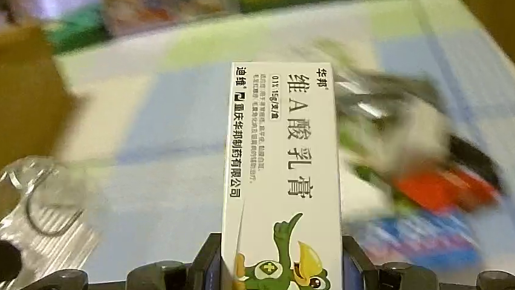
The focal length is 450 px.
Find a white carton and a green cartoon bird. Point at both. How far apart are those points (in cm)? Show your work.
White carton: pixel (280, 225), depth ~ 12.9 cm
Green cartoon bird: pixel (269, 277), depth ~ 12.1 cm
Offset across the image ~ 1.4 cm
Depth offset = 12.9 - 12.1 = 0.8 cm
Total distance = sqrt(offset across the image**2 + depth offset**2) = sqrt(1.4**2 + 0.8**2) = 1.6 cm
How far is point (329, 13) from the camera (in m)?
0.665
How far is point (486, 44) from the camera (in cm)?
52.7
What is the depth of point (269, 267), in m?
0.123
